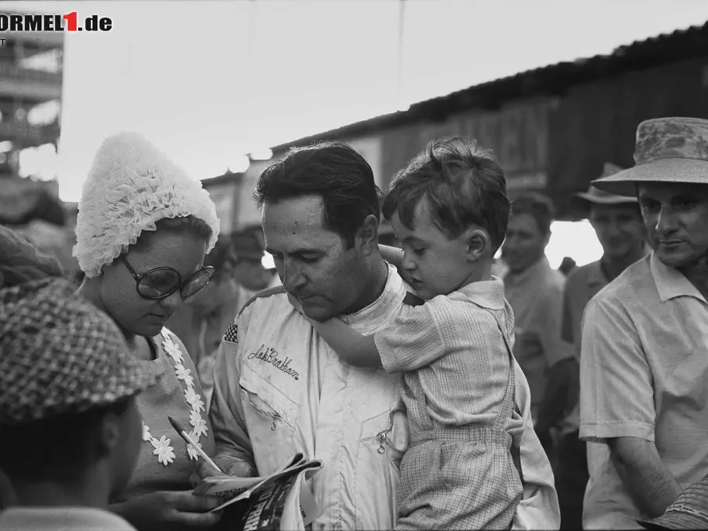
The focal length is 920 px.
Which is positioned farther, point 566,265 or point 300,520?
point 566,265

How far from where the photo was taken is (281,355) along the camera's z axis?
3.09 m

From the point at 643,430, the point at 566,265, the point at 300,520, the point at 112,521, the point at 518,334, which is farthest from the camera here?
the point at 566,265

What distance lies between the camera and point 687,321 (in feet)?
12.1

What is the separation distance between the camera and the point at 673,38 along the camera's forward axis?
8.92 metres

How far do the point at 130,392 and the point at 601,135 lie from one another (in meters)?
9.01

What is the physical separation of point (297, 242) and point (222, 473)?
30.2 inches

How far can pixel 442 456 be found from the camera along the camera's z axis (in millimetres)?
2790

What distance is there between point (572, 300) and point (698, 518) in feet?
13.1

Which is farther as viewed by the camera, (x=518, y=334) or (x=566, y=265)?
(x=566, y=265)

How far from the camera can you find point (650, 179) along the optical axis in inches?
150

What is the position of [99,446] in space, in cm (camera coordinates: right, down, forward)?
(-52, 37, 189)

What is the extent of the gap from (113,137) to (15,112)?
25.6m

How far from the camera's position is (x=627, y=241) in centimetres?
646

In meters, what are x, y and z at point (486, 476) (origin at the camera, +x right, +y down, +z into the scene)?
(0.40, 0.64, 2.78)

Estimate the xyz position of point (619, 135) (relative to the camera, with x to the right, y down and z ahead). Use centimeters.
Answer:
(286, -140, 993)

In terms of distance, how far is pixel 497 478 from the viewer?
2.79 metres

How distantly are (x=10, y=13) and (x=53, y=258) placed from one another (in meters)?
4.24

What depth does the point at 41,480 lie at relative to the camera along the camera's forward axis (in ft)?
6.05

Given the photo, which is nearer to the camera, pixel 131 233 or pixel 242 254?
pixel 131 233

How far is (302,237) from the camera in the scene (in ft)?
9.88

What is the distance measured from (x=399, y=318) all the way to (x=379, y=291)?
31 cm

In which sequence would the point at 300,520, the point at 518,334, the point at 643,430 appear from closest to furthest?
1. the point at 300,520
2. the point at 643,430
3. the point at 518,334
